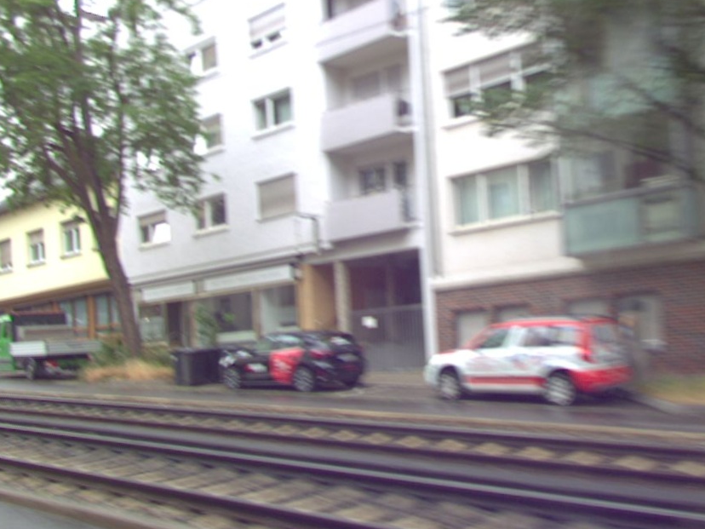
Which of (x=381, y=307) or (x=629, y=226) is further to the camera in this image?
(x=381, y=307)

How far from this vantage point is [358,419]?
15.0 meters

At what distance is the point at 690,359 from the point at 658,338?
37.0 inches

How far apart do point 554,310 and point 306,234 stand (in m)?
9.05

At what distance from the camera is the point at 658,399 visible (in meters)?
14.4

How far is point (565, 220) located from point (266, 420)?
896 cm

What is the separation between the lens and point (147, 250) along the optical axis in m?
33.4

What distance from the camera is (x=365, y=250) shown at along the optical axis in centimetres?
2540

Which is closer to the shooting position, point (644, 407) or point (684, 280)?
point (644, 407)

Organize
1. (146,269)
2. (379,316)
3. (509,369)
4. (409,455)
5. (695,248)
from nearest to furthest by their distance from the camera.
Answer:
(409,455) → (509,369) → (695,248) → (379,316) → (146,269)

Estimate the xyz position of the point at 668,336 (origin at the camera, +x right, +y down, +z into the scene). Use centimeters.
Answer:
(713, 155, 1859)

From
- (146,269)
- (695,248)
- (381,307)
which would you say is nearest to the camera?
(695,248)

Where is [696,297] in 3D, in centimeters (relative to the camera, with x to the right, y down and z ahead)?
(755, 69, 1809)

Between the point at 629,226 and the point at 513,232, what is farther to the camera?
the point at 513,232

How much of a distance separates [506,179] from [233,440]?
12736mm

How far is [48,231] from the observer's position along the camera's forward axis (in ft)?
130

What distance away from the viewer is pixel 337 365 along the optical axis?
20.0 meters

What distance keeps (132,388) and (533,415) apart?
45.7 feet

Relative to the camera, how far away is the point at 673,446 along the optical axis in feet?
31.5

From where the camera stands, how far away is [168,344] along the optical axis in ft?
107

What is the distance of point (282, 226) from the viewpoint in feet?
90.3

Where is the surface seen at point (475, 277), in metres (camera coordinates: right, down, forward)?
(3.29, 0.33, 22.39)

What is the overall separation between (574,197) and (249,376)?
29.9 ft
